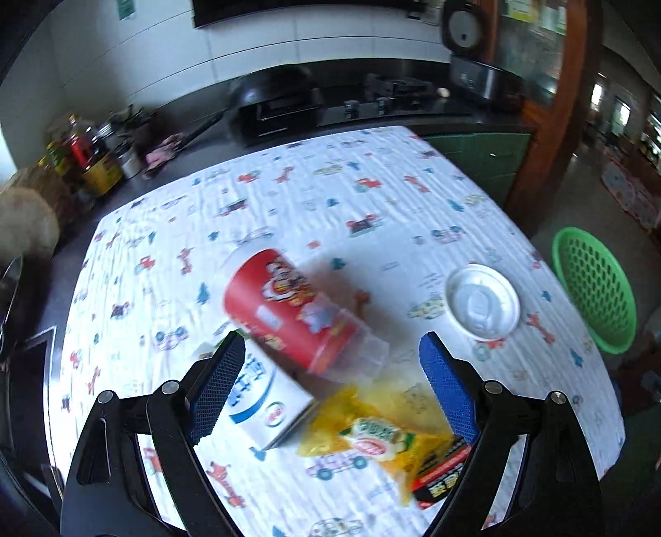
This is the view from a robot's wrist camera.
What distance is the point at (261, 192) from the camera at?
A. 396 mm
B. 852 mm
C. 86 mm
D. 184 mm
A
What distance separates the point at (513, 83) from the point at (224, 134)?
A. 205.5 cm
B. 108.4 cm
B
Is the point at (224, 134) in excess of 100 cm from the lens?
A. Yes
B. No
B
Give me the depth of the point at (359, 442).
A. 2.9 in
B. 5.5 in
B
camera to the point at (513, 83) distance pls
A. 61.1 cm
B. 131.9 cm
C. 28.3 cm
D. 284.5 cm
A
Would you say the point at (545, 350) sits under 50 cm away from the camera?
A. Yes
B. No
A
